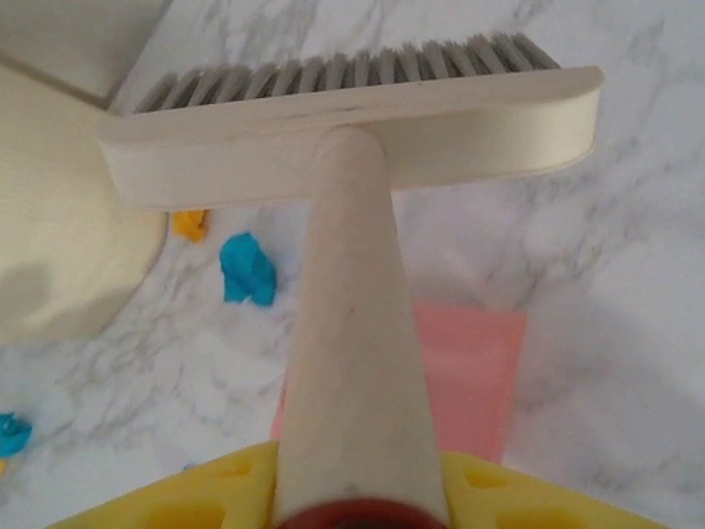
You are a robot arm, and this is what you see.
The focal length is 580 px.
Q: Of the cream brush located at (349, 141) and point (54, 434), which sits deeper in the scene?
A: Point (54, 434).
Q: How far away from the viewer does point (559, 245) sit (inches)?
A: Approximately 13.0 inches.
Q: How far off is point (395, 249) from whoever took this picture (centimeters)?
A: Approximately 12.0 centimeters.
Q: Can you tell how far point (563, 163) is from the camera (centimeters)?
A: Approximately 17.1 centimeters.
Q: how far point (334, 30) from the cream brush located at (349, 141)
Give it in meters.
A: Approximately 0.334 meters.
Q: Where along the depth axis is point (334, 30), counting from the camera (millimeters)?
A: Approximately 452 millimeters.
